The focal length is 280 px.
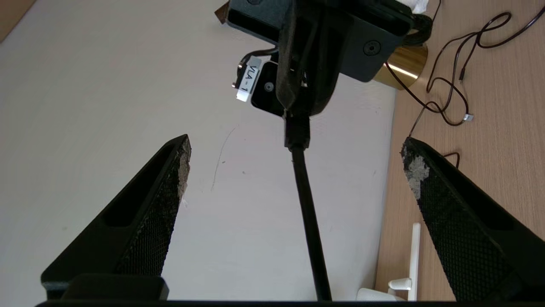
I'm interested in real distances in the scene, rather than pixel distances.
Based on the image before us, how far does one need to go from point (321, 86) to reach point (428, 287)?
0.44 meters

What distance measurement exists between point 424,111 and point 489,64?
145 mm

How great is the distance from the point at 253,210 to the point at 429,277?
1.054ft

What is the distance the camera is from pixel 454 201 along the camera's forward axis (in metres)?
0.06

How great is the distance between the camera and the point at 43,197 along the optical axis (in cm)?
48.2

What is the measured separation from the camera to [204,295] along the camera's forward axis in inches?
18.99

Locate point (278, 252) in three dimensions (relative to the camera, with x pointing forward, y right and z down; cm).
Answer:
(53.9, 1.2, 18.4)

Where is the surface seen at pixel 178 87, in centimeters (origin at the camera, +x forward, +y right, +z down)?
(59.7, -20.2, -15.2)

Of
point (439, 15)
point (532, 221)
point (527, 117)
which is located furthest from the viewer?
point (439, 15)

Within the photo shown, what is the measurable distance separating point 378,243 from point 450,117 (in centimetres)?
29.5

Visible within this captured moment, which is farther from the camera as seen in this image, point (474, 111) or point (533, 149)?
point (474, 111)

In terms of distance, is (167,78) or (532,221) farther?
(167,78)

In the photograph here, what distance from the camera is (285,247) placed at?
0.55 meters

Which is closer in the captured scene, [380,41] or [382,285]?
[380,41]

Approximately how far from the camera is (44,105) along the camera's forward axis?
528 mm

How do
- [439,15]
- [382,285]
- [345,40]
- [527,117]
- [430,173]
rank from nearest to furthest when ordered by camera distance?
[430,173], [345,40], [527,117], [382,285], [439,15]

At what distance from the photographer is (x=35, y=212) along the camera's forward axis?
47.3 centimetres

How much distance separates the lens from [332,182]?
614mm

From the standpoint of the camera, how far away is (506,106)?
411 millimetres

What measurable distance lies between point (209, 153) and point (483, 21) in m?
0.59

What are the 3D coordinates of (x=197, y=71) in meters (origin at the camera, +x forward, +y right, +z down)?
(0.619, -0.166, -0.193)

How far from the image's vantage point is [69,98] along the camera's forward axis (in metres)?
0.54

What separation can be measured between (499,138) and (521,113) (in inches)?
1.65
